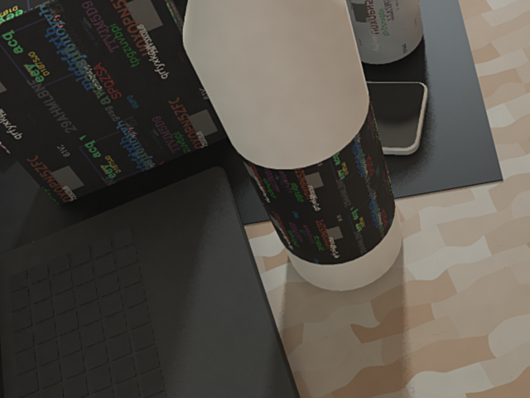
Prompt: depth from camera for the point at x=296, y=259
(Unit: cm)
Response: 54.8 centimetres, roughly.

Prompt: how far the point at x=253, y=201 from the point at x=296, y=259
(Unit: cm)
Response: About 9.5 centimetres.

Prompt: Report the depth value at the point at x=363, y=243. (Unit: cm)
Response: Roughly 51.5 centimetres from the viewpoint.

Prompt: does the camera sit more than 110 centimetres from the point at x=253, y=201
Response: Nope

Prompt: the camera and the point at x=381, y=22 less than 100 centimetres apart?
Response: Yep

Prompt: the camera and the point at x=103, y=62 more than 100 centimetres apart?
Response: Nope

Prompt: How far into the scene is the point at x=208, y=217, counting from the camera in cm?
Response: About 61.6 centimetres from the camera.

Prompt: Estimate the camera's range to the point at x=387, y=140. (Unit: cm)
Response: Close to 61.4 centimetres.

